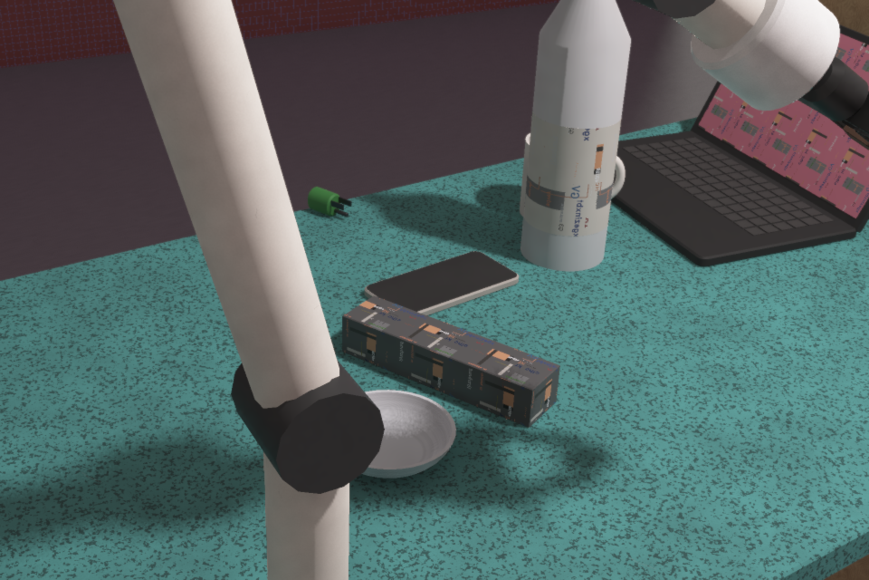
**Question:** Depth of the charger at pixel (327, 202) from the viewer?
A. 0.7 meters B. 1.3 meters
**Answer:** B.

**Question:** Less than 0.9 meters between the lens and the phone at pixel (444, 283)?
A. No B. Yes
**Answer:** A.

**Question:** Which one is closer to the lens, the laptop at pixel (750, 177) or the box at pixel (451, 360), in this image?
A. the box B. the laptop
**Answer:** A.

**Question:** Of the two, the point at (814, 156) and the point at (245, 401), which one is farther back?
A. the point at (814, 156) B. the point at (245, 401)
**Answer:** A.

